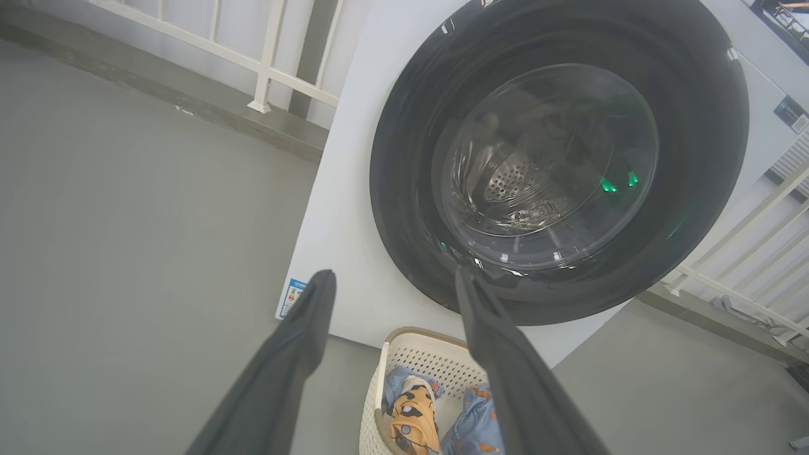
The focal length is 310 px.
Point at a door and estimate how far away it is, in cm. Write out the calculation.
Pixel: (404, 189)
Edge pixels: (370, 163), (742, 163)
Apparent size = 742 - 370 = 372 px
Physical size: about 47.3 cm
Depth = focal length * physical size / apparent size = 310 * 47.3 / 372 = 39.4 cm
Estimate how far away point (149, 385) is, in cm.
44.7
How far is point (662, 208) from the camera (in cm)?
43.7
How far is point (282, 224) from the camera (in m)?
0.861
